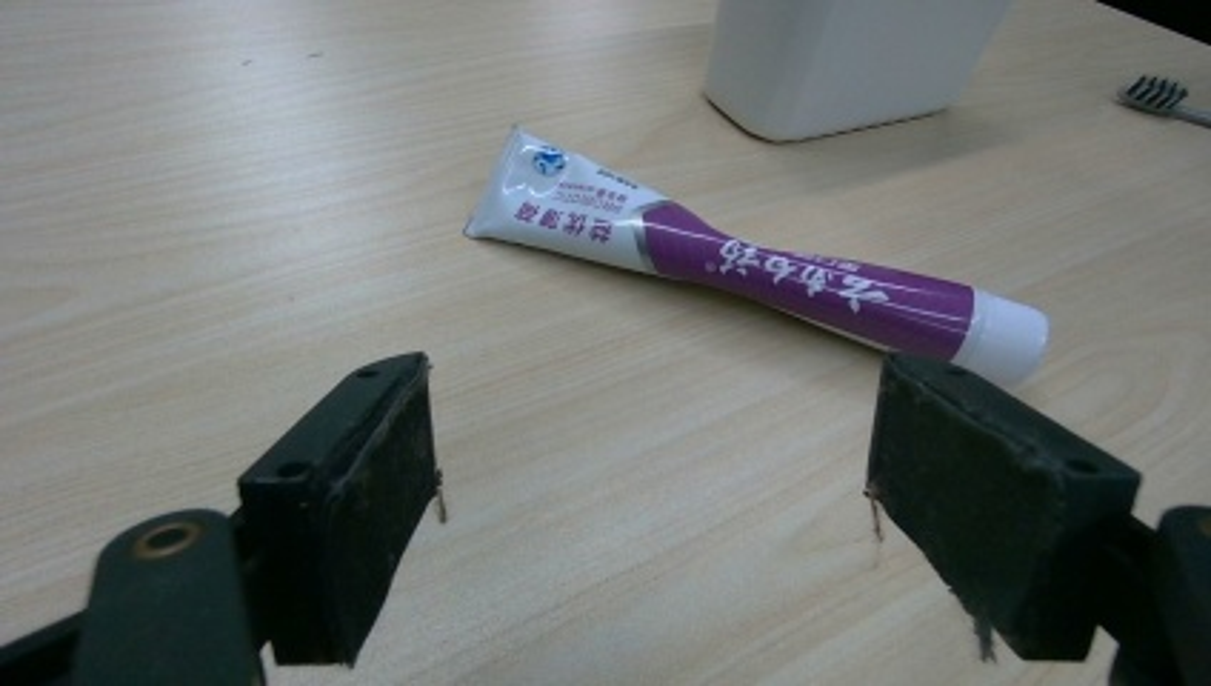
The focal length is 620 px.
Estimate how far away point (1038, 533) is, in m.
0.067
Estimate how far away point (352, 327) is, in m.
0.199
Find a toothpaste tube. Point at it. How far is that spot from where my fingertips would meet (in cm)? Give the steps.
Where the fingertips would meet: at (658, 384), depth ~ 11.4 cm
Toothpaste tube: at (744, 264), depth ~ 20.2 cm
Ahead = object depth - fingertip depth = 20.2 - 11.4 = 8.8 cm
Right of the fingertips ~ 3.5 cm
Down from the fingertips ~ -3.3 cm
Total distance = sqrt(ahead**2 + right**2 + down**2) = sqrt(8.8**2 + 3.5**2 + (-3.3)**2) = 10.0 cm
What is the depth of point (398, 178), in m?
0.258
